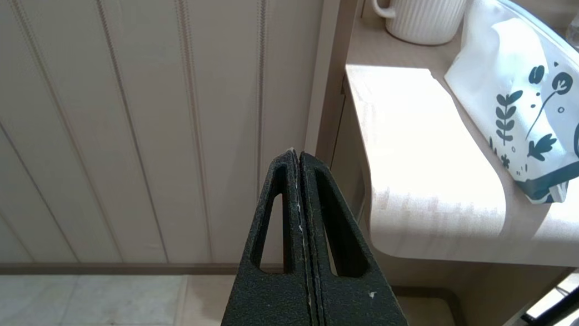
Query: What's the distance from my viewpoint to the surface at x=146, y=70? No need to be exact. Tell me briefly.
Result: 543 millimeters.
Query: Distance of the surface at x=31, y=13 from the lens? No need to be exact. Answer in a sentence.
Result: The surface at x=31, y=13 sits about 480 millimeters away.
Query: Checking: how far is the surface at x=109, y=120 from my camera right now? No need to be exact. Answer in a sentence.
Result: It's roughly 610 millimeters from the lens.
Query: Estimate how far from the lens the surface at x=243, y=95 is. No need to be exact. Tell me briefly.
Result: Close to 580 millimeters.
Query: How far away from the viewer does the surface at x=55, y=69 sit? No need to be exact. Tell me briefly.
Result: About 530 millimeters.
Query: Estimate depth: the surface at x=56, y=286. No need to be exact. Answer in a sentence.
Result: The depth is 943 millimeters.
